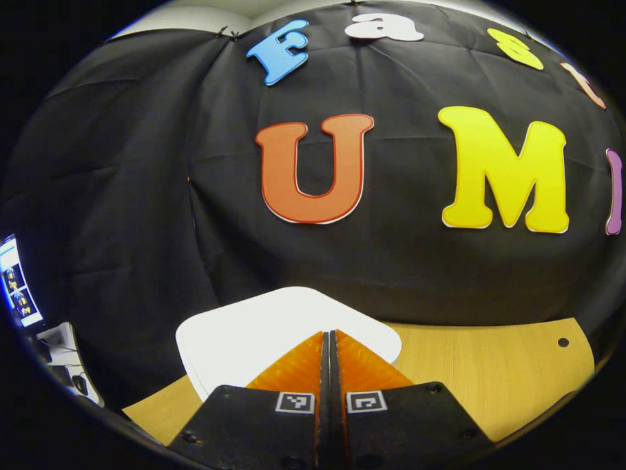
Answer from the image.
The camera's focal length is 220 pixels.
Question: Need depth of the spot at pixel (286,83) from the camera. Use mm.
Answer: About 516 millimeters.

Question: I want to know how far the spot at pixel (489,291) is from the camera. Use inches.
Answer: About 15.1 inches.

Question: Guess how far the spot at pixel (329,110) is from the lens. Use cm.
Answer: About 47.3 centimeters.

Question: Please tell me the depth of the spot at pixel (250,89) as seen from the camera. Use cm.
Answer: About 56.9 centimeters.

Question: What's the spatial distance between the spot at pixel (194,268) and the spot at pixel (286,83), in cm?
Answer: About 75.6 centimeters.

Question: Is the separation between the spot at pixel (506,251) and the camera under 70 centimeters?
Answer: Yes.

